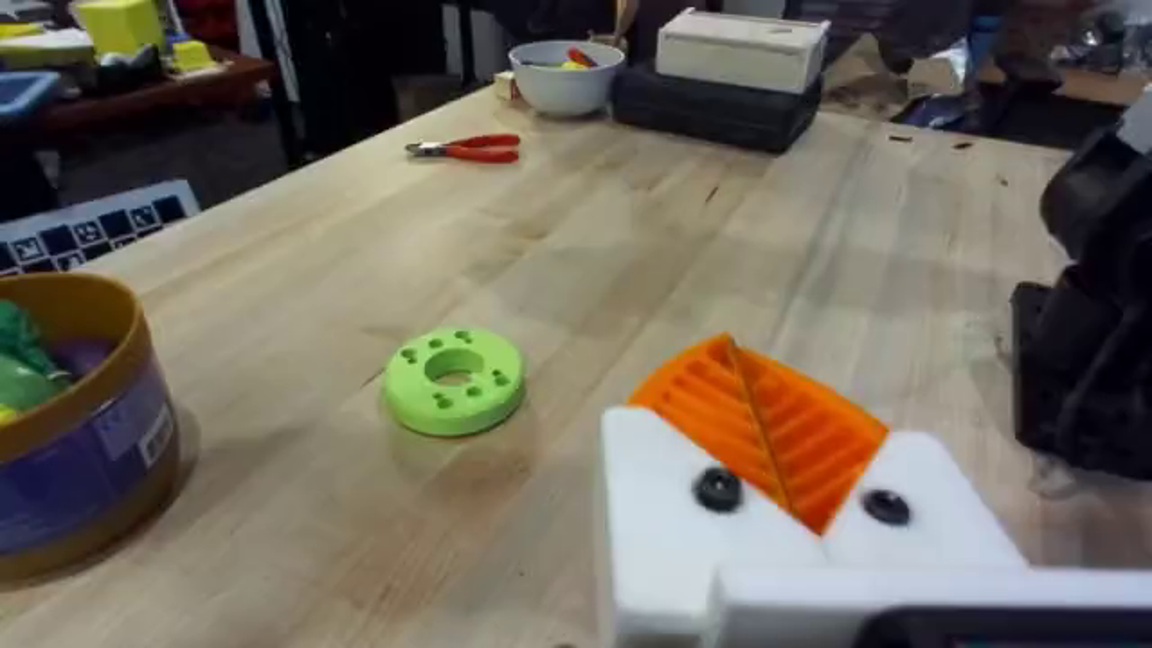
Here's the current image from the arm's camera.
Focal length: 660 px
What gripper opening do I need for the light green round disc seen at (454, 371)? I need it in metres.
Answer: 0.086 metres
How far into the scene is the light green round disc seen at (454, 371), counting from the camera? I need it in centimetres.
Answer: 43.9 centimetres
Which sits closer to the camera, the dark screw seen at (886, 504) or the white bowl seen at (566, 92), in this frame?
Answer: the dark screw
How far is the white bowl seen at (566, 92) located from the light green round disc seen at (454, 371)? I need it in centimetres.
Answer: 51.5 centimetres
